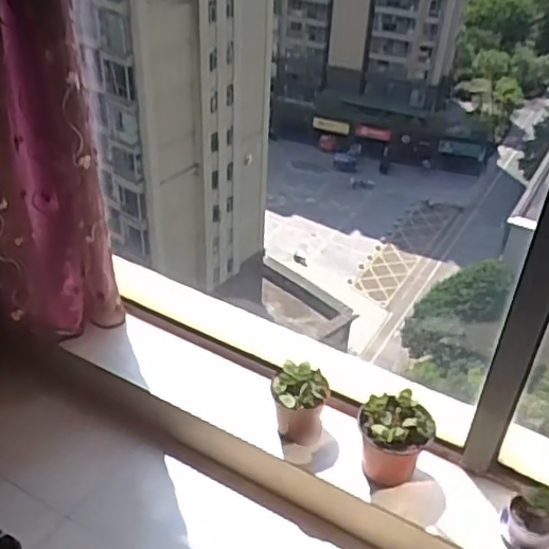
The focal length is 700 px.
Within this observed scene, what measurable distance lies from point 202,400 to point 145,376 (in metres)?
0.141

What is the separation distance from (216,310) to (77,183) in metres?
0.491

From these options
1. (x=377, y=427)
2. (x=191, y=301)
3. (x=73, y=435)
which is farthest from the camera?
(x=191, y=301)

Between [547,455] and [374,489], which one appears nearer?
[374,489]

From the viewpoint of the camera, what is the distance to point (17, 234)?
4.859 ft

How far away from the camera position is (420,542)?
1.289 metres

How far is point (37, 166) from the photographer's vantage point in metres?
1.401

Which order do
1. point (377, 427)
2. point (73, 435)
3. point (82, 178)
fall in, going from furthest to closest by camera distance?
point (73, 435) → point (82, 178) → point (377, 427)

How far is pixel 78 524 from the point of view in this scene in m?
1.344

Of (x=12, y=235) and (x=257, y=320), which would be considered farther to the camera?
(x=257, y=320)

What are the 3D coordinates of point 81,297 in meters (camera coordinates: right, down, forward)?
(-0.437, 0.052, 1.581)

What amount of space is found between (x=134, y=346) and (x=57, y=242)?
288 millimetres

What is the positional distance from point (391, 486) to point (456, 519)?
0.426ft

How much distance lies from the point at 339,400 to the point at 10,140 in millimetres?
835

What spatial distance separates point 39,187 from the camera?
4.694ft

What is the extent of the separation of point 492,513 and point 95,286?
0.955 meters

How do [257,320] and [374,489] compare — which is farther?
[257,320]

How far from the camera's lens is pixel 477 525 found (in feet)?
4.157

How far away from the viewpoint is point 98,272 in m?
1.562

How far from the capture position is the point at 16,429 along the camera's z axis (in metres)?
1.643

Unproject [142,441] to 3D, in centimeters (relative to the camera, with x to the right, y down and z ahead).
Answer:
(-28.8, 36.4, 151.6)

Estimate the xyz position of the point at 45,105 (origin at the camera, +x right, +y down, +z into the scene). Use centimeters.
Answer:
(-42.7, -31.4, 132.0)

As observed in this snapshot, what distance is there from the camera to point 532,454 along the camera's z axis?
4.828ft
